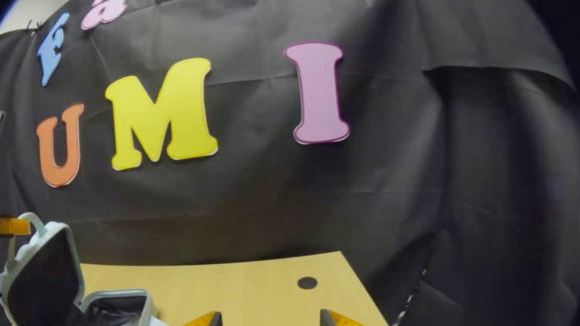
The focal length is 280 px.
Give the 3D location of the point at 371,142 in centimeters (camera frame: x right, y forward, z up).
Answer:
(24.2, 81.2, 7.8)

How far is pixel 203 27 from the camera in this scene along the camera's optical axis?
0.699m

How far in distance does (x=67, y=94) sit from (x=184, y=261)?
721mm

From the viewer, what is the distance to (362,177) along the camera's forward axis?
32.31 inches

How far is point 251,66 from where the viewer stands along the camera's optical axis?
732 millimetres

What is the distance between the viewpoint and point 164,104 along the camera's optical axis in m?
0.709

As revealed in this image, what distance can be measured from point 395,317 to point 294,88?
105.0cm

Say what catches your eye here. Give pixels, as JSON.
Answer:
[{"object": "suitcase", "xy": [66, 311]}, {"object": "table", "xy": [270, 294]}]

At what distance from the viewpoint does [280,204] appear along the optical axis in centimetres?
78.8

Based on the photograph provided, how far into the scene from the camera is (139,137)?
2.325ft

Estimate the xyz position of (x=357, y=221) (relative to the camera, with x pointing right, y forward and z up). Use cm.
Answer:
(21.3, 83.6, -19.7)

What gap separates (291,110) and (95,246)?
768 mm

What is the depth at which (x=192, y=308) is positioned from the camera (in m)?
0.557

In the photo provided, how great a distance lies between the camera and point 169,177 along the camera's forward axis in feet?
2.415

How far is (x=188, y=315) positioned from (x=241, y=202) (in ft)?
1.238
